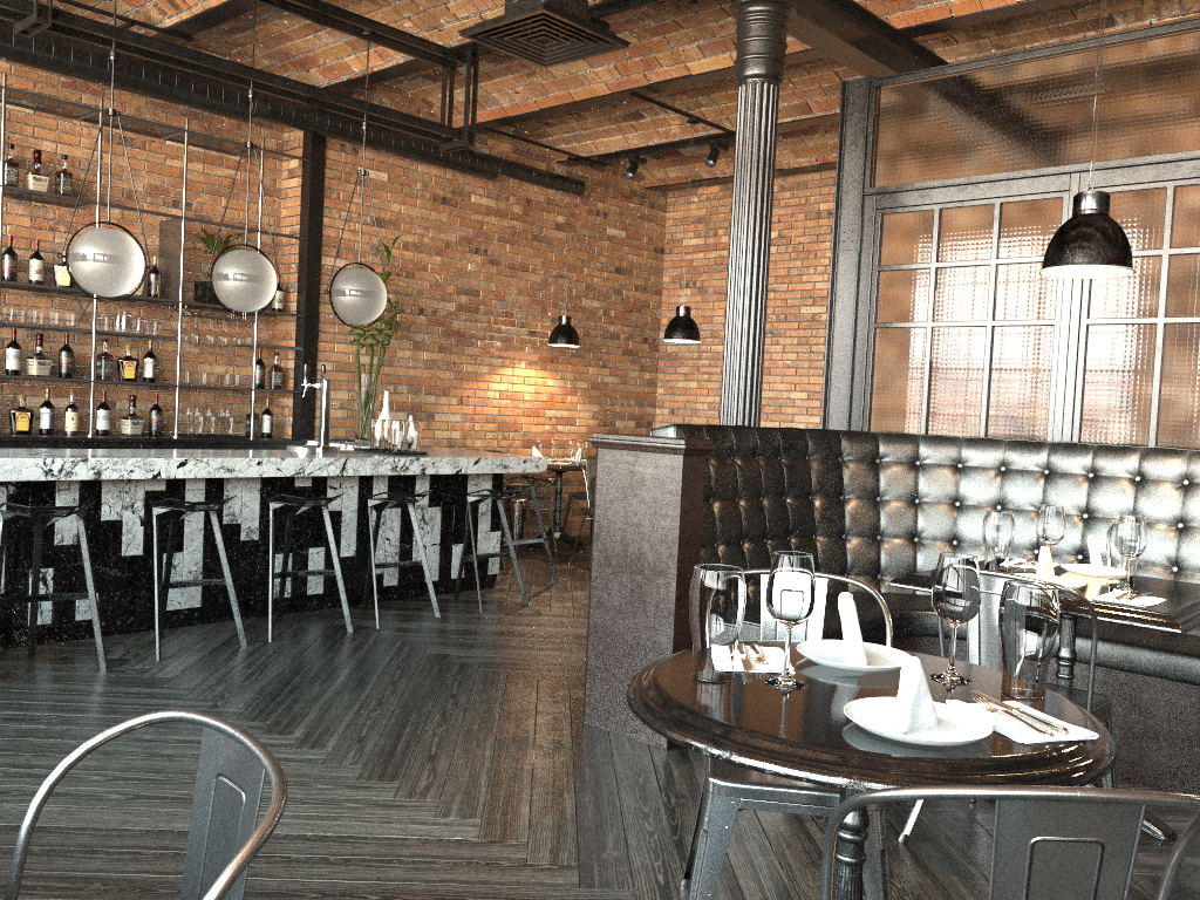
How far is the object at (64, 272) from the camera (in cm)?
668.2
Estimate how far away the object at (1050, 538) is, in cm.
350.9
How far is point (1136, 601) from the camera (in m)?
3.127
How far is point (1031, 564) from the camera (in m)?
3.780
